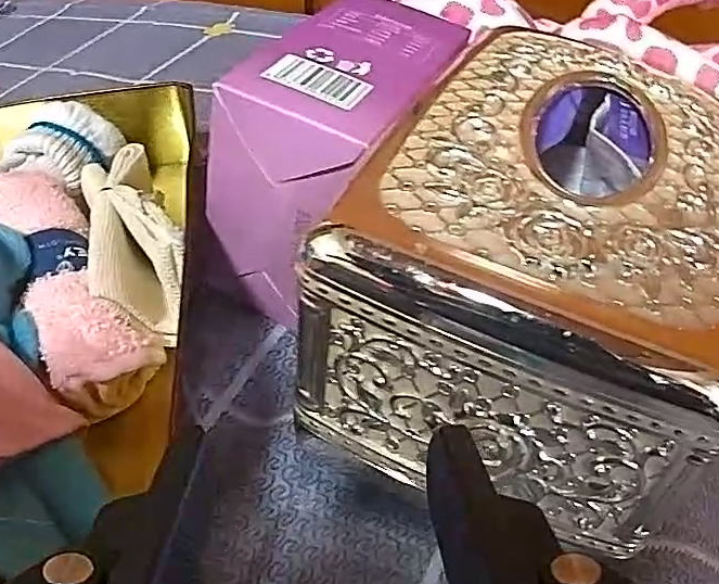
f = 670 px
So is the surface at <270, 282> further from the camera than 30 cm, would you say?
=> nope
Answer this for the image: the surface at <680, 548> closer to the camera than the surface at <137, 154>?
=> yep
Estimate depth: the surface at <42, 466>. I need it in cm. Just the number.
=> 18.3
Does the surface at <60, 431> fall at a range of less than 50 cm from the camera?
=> yep
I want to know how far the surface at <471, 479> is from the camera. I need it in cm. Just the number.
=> 9.7
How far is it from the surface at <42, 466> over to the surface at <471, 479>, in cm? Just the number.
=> 14.4
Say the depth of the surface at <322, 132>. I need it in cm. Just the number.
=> 20.6
